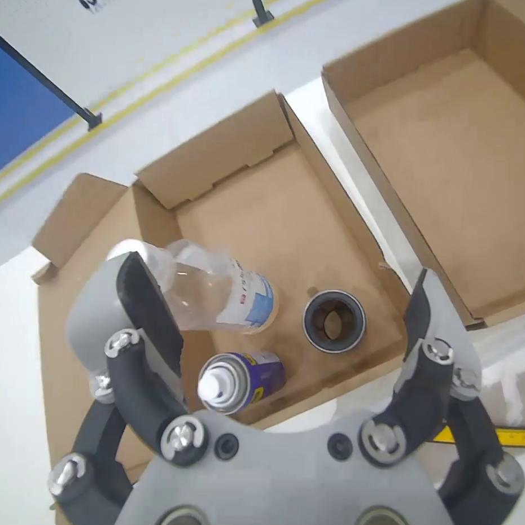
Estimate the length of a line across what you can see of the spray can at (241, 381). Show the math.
Actual size ~ 3.8 cm
Edges: (241, 354), (241, 409)
Size in pixels = 409 - 354 = 55 px
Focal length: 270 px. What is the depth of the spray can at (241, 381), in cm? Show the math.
Distance = focal length * actual size / size in pixels = 270 * 3.8 / 55 = 18.7 cm
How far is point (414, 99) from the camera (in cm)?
33.7
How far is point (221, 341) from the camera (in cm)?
31.2
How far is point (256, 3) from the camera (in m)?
1.746
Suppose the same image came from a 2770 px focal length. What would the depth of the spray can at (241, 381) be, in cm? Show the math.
Distance = focal length * actual size / size in pixels = 2770 * 3.8 / 55 = 191.4 cm
